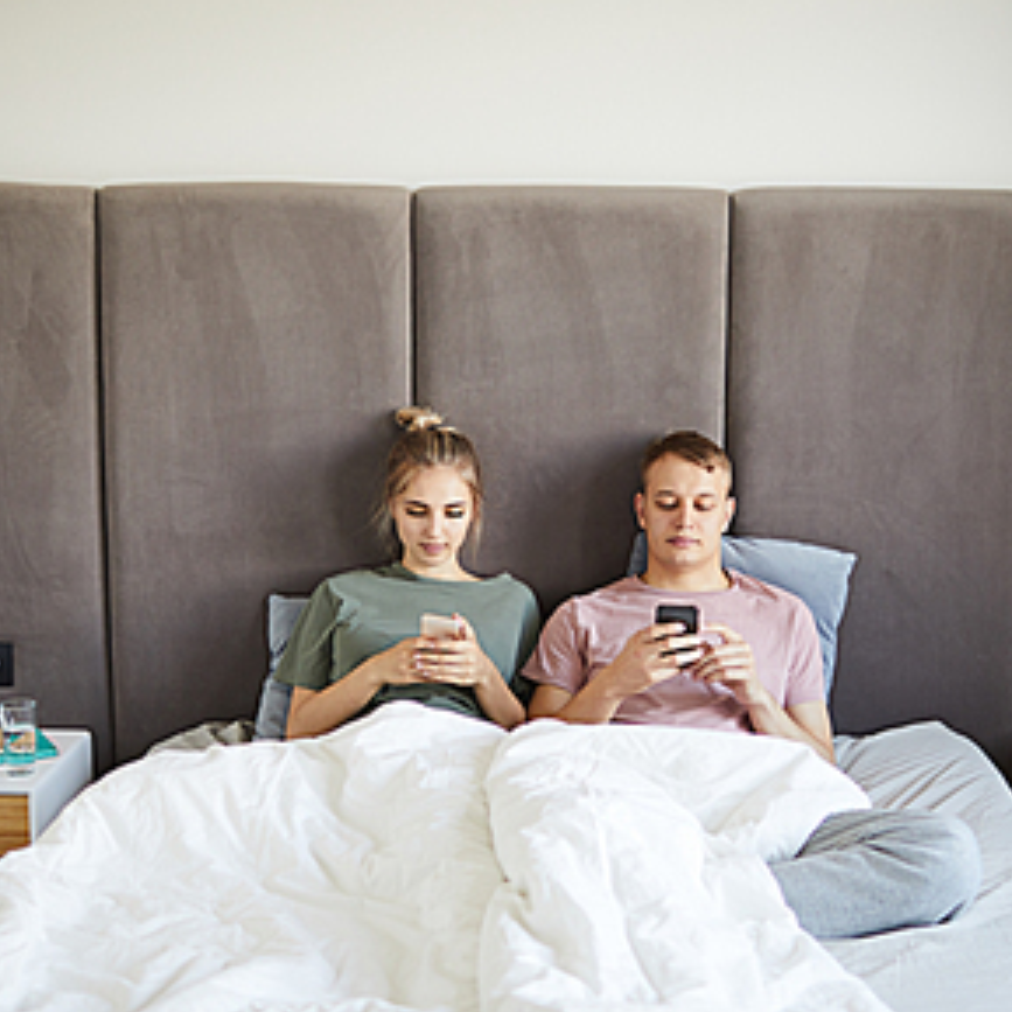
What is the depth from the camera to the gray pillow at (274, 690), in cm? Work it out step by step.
Edge pixels: (289, 595), (264, 740)
Actual span parallel to the image plane ≈ 29.3 cm
Apparent span = √((289 − 264)² + (740 − 595)²) = 147 px
Focal length ≈ 1100 px
Depth = focal length × actual span ÷ apparent span = 1100 × 29.3 ÷ 147 = 219.3 cm
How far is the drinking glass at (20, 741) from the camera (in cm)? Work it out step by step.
Edge pixels: (16, 697), (20, 775)
Actual span parallel to the image plane ≈ 14.8 cm
Apparent span = √((20 − 16)² + (775 − 697)²) = 78 px
Depth = focal length × actual span ÷ apparent span = 1100 × 14.8 ÷ 78 = 208.7 cm
